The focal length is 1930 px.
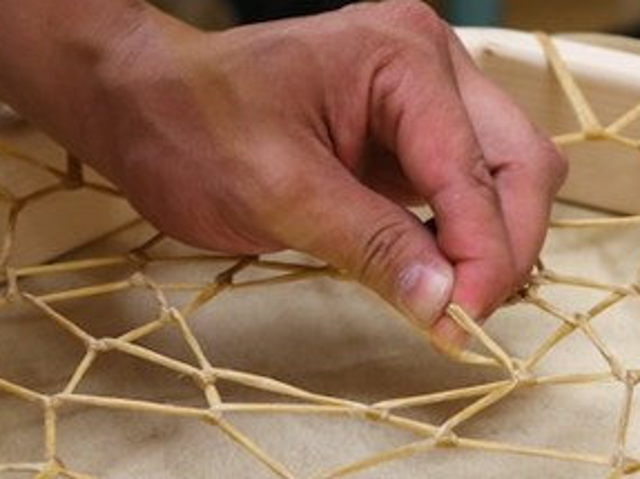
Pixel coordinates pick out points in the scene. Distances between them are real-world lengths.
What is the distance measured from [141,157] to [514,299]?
0.51ft

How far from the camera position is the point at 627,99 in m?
0.84

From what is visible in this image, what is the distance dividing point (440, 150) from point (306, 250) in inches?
2.5

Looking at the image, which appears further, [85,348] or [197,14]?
[197,14]

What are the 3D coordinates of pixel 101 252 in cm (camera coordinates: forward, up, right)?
(84, -1, -9)

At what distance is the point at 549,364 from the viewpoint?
76cm

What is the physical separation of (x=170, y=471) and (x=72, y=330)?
0.07 metres

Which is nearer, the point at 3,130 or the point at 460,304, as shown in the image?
the point at 460,304

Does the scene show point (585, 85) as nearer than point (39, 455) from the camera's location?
No

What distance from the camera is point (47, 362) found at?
765 mm

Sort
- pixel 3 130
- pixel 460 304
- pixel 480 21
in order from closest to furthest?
pixel 460 304 → pixel 3 130 → pixel 480 21

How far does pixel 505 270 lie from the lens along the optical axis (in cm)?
71

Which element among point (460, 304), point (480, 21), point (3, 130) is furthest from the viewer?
point (480, 21)

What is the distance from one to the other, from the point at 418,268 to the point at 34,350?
167 mm

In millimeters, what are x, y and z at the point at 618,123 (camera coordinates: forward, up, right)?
(816, 49, 126)

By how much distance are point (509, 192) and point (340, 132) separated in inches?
2.8

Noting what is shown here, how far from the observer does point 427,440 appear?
68 cm

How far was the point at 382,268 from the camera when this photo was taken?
706 mm

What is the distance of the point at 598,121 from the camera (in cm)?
84

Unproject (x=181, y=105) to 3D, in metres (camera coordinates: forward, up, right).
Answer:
(0.75, 0.05, -0.05)

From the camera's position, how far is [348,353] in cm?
77

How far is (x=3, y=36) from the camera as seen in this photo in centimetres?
79

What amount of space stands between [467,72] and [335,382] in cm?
14
